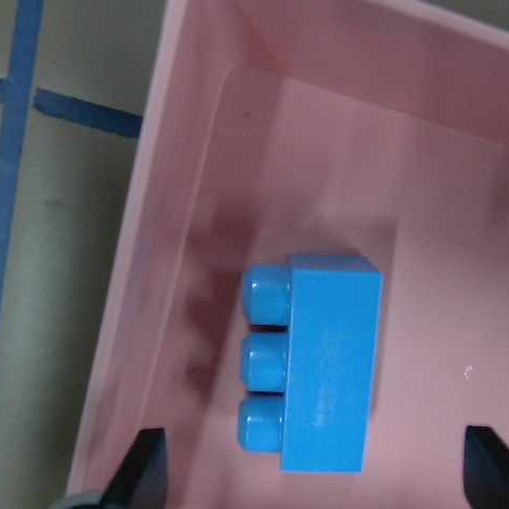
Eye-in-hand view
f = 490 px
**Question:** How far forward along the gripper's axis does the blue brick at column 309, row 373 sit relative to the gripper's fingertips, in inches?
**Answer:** Around 2.1 inches

